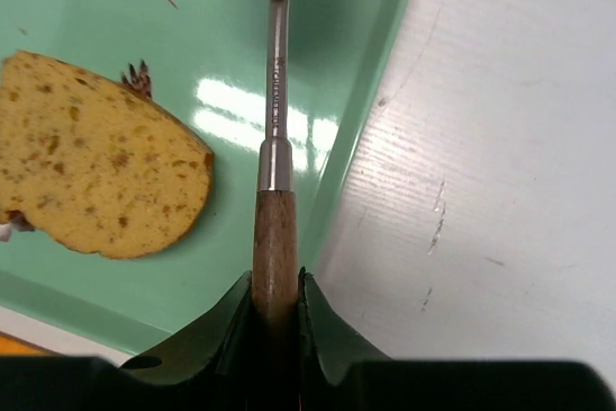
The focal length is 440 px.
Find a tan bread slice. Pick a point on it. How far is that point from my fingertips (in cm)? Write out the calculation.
Where the fingertips would meet: at (278, 283), depth ≈ 14.9 cm
Tan bread slice: at (98, 166), depth ≈ 20.3 cm
Ahead = object depth - fingertip depth = 20.3 - 14.9 = 5.4 cm
Right of the fingertips ≈ -8.6 cm
Down from the fingertips ≈ -4.8 cm
Straight-line distance = √(ahead² + right² + down²) = √(5.4² + (-8.6)² + (-4.8)²) = 11.2 cm
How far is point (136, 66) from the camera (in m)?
0.222
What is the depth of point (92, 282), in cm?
23.4
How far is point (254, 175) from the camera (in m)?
0.222
